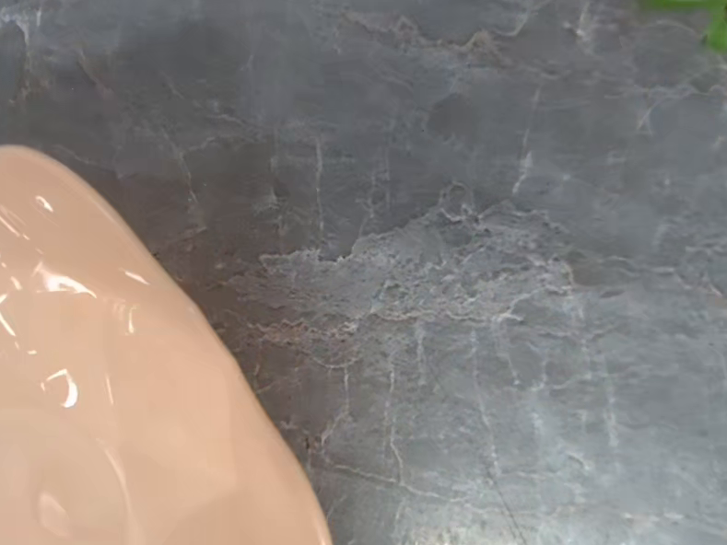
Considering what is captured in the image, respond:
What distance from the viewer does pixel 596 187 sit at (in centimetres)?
18.2

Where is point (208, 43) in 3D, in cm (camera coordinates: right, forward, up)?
(-5.1, 19.9, 7.0)

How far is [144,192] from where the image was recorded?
0.208 m

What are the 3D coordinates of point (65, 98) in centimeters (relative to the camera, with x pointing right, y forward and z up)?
(-10.3, 21.0, 5.6)

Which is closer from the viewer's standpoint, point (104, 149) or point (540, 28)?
point (540, 28)

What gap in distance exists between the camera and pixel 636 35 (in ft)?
0.579

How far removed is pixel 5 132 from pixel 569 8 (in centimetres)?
19.2

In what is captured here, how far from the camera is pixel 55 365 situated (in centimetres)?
20.7

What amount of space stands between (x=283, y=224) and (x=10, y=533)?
0.499 ft

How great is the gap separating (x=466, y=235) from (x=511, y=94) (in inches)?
1.62

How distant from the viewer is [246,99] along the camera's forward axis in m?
0.198

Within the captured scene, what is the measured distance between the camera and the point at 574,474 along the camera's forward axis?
0.624 ft

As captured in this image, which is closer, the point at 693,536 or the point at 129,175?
the point at 693,536

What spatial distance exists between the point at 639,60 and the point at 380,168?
0.261 ft

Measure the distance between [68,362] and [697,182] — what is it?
0.203m

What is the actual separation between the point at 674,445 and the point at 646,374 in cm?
2.1

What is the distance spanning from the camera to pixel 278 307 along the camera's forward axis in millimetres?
202

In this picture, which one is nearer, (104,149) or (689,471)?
(689,471)

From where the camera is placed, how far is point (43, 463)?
0.727 ft

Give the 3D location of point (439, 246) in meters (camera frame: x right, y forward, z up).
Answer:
(0.023, 0.191, 0.008)

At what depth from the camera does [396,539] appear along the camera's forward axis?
7.94 inches
